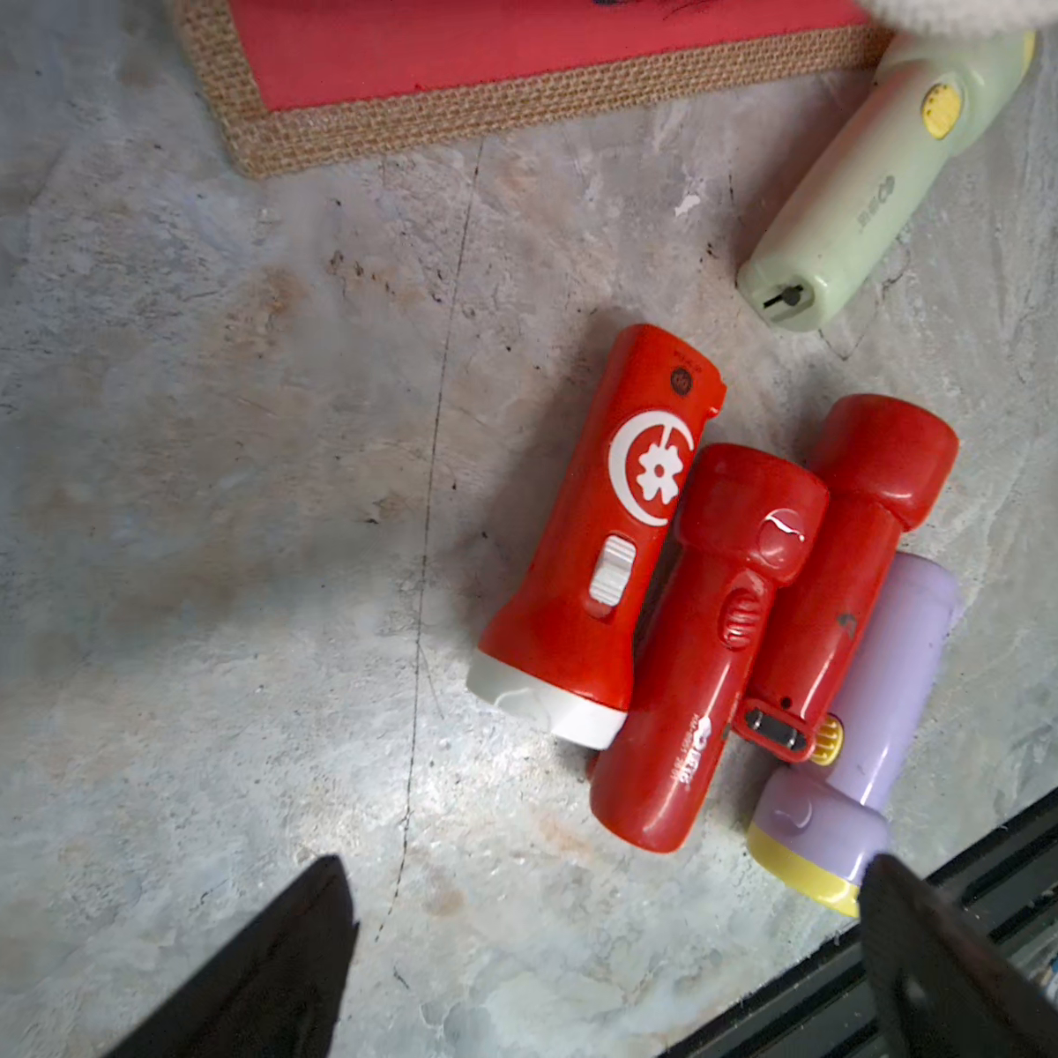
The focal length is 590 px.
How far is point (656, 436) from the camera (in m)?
0.18
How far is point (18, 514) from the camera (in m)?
0.15
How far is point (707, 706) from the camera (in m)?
0.18
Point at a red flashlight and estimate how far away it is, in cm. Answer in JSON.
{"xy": [751, 509], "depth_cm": 18.1}
